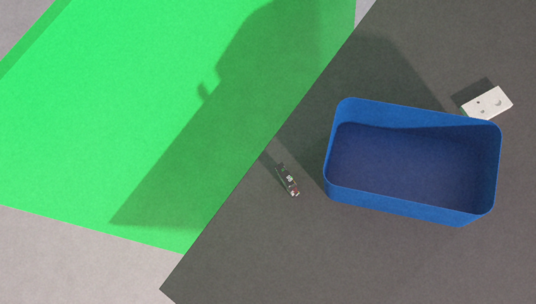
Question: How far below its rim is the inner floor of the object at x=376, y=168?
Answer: 121 millimetres

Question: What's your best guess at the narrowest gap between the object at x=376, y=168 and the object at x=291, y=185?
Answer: 46 millimetres

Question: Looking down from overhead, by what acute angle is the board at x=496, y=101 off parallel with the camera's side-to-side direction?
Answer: 28°

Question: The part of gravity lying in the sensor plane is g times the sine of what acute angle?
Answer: 19°

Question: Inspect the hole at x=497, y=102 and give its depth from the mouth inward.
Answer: 3 millimetres

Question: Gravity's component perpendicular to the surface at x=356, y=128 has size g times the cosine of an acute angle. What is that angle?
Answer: 0°

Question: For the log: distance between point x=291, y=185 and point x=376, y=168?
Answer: 183 millimetres

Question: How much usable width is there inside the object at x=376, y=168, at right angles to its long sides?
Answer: 152 millimetres

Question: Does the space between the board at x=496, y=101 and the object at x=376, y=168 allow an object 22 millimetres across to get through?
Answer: yes

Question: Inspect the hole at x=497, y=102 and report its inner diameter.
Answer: 14 millimetres

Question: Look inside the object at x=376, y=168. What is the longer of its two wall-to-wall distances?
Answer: 258 millimetres

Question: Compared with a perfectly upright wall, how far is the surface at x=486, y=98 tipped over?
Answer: 90°

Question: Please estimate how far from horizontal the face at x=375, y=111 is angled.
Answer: 90°

